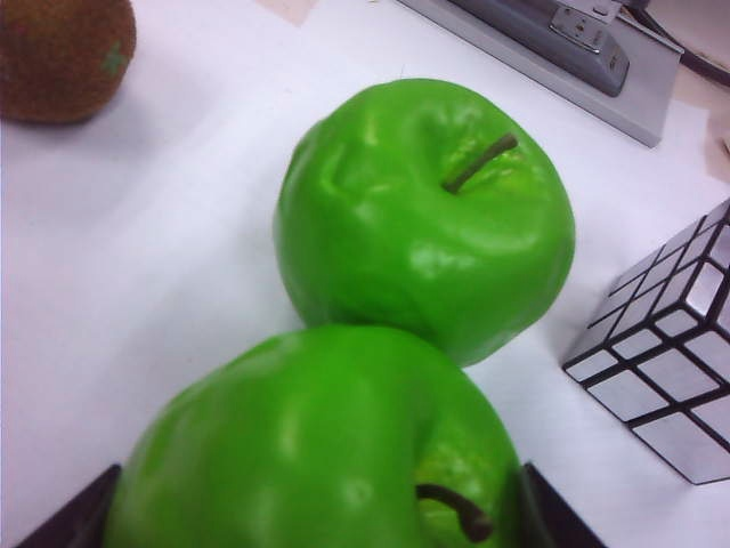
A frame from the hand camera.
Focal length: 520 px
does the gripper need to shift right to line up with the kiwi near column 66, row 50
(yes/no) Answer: No
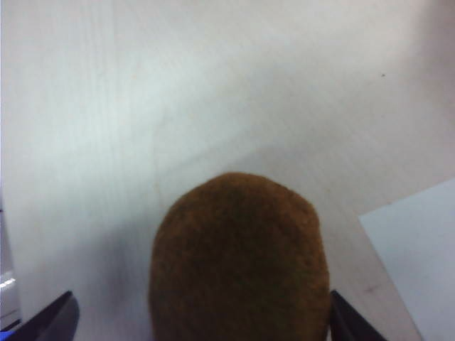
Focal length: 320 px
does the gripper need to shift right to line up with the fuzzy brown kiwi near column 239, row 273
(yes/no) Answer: Yes
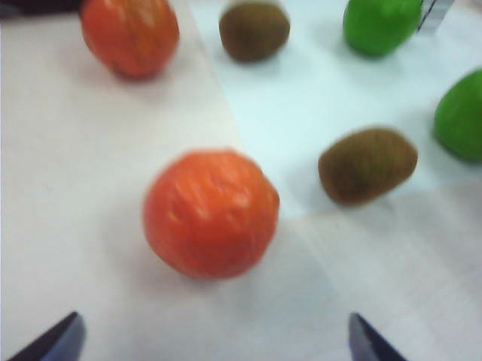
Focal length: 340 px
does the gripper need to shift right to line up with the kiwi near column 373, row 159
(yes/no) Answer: Yes
